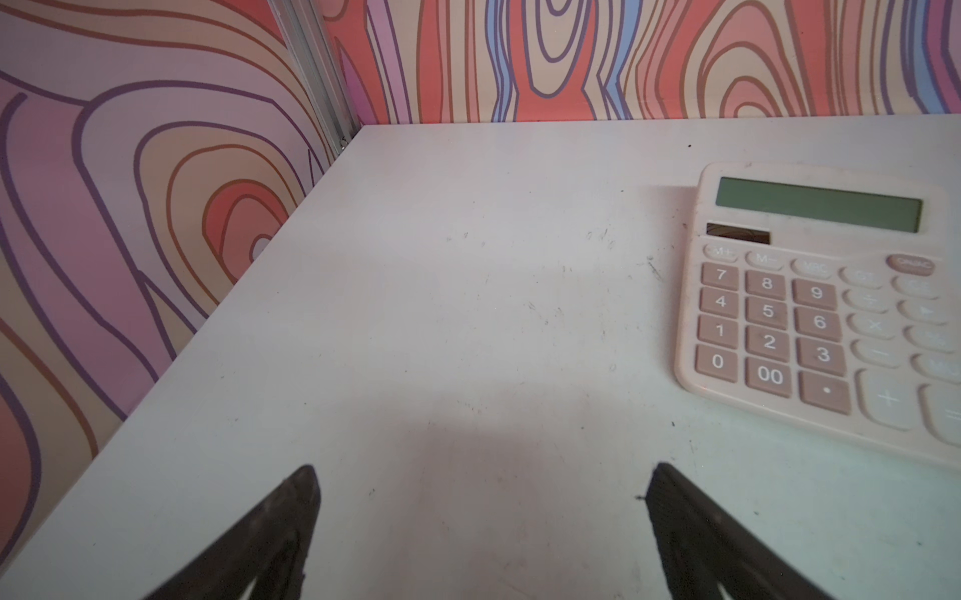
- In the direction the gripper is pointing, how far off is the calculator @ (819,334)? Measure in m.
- About 0.075m.
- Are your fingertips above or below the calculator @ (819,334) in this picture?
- Below.
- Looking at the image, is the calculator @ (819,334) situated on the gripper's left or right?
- Right.
